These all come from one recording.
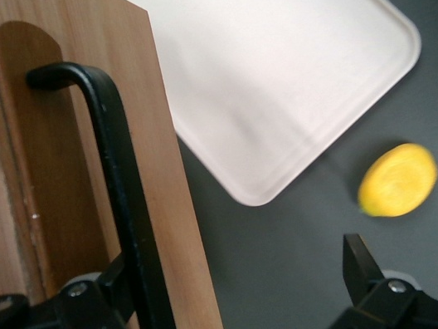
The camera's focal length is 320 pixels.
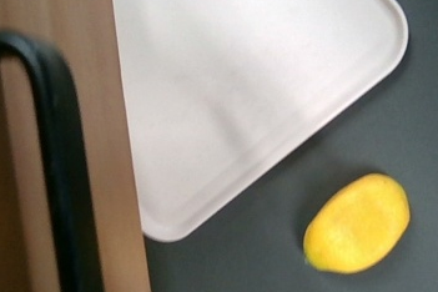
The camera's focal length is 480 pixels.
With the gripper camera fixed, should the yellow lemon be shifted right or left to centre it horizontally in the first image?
left
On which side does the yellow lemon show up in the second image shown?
right
